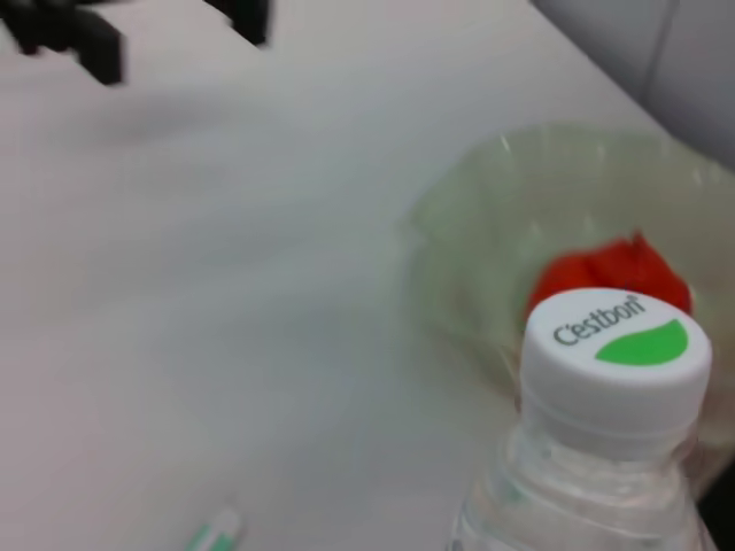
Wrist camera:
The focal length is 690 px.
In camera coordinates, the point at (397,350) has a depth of 0.396 m.
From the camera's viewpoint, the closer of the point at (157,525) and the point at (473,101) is the point at (157,525).
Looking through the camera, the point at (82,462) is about 0.345 m away.
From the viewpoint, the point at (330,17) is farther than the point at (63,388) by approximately 0.248 m.
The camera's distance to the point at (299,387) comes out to 0.378 m.
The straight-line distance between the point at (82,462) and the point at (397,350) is 0.172 m.
